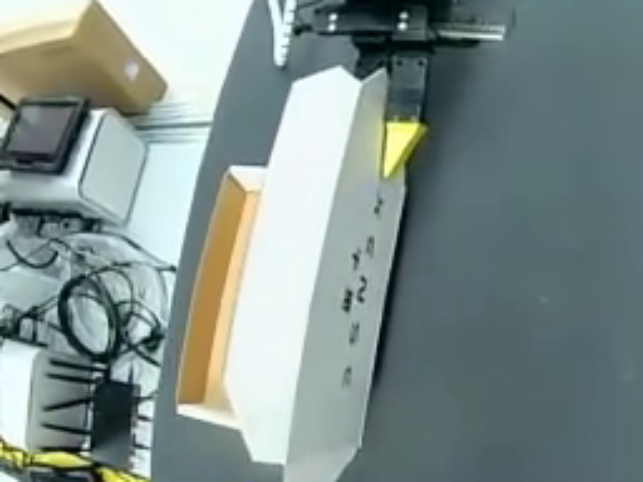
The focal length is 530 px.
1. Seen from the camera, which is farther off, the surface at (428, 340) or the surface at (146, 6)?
That would be the surface at (146, 6).
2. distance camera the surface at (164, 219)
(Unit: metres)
Approximately 1.279 metres.
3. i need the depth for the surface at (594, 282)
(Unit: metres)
Maybe 0.372 metres.
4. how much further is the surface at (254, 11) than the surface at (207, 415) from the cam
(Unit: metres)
The surface at (254, 11) is farther by 0.151 metres.
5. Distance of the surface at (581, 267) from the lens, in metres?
Somewhere near 0.378 metres.
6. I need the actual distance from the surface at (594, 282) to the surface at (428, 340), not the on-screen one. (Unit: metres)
Estimated: 0.139 metres.
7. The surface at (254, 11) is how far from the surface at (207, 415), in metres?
Best guess: 0.407 metres.
